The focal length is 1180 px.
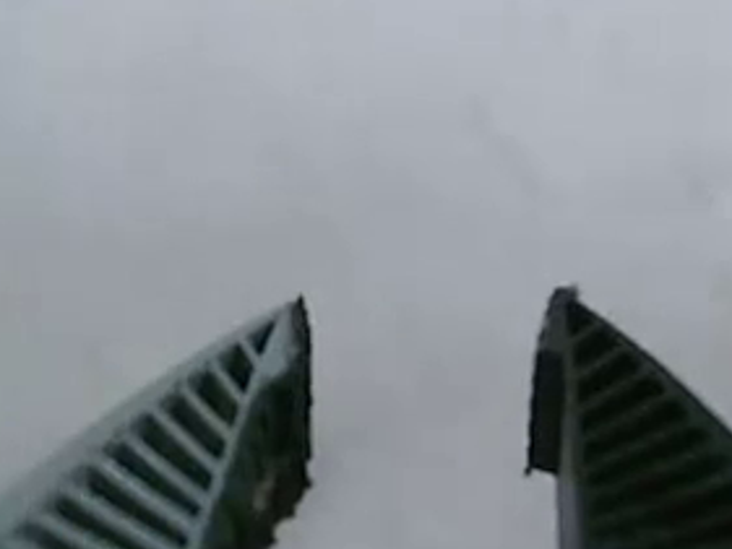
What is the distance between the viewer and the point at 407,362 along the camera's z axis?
0.506 feet

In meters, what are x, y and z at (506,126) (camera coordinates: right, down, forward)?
(0.019, -0.020, 0.158)

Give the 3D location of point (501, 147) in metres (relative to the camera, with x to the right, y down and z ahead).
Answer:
(0.018, -0.017, 0.158)

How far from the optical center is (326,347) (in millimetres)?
154

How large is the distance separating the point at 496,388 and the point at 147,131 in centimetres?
5.7

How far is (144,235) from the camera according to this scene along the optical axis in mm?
156

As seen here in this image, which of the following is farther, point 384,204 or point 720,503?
point 384,204

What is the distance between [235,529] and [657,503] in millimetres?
34

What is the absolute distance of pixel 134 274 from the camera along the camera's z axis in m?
0.155

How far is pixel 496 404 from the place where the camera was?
0.504 ft

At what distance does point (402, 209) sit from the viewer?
0.157 meters

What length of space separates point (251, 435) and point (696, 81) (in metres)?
0.086

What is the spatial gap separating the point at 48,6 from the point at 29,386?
0.051 m

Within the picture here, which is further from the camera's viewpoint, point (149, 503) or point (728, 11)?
point (728, 11)

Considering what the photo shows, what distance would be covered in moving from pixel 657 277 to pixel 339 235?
0.042m

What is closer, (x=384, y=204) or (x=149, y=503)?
(x=149, y=503)

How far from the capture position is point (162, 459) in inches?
4.14

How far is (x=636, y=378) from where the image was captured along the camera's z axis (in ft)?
0.370

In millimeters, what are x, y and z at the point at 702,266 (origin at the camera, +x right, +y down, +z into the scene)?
(44, -1, 156)

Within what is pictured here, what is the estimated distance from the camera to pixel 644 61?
160mm

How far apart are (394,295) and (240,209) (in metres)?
0.023
